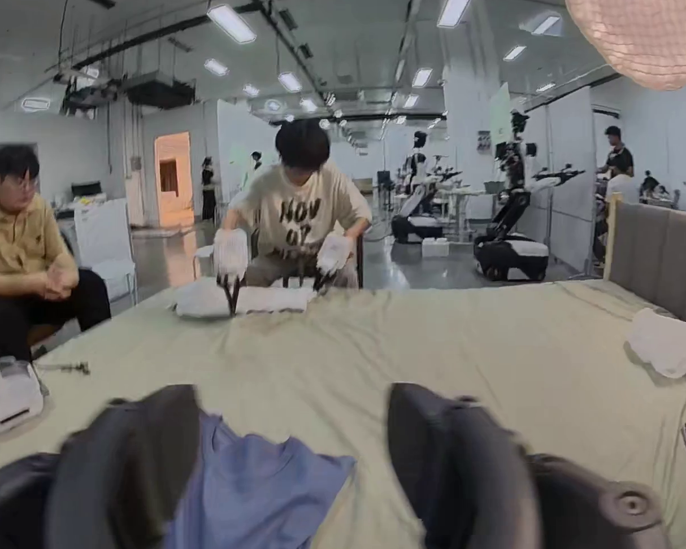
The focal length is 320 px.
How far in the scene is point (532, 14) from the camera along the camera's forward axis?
188.36 inches

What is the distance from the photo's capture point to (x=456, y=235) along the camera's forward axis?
165.71 inches

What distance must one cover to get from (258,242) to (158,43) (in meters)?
6.937

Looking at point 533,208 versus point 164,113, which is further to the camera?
point 164,113

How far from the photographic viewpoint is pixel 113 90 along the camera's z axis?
504.8cm

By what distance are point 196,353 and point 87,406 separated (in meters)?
0.307

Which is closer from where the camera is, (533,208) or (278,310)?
(278,310)

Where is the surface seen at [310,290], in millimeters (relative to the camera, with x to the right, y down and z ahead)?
(-120, 59, 1192)

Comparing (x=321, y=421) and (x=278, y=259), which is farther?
(x=278, y=259)

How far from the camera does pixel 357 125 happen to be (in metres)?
7.139

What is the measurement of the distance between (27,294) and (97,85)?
692.5 cm

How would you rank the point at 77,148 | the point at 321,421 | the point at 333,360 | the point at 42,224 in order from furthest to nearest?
the point at 77,148 > the point at 42,224 > the point at 333,360 > the point at 321,421

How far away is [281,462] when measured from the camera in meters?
0.414

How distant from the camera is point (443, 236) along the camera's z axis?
412.5cm

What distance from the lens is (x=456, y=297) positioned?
112.3 centimetres

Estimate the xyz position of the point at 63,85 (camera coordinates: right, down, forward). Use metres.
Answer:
(-5.914, -4.060, 4.193)

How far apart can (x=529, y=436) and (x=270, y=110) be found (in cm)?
822.0

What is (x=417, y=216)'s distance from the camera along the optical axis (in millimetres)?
4396

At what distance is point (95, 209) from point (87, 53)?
5.752 metres

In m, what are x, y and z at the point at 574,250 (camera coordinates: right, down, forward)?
(2.394, -0.185, 2.772)

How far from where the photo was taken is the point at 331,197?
1.395 meters

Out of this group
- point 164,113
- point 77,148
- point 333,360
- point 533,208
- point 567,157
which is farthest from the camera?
point 164,113

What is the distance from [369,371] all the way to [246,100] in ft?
26.568
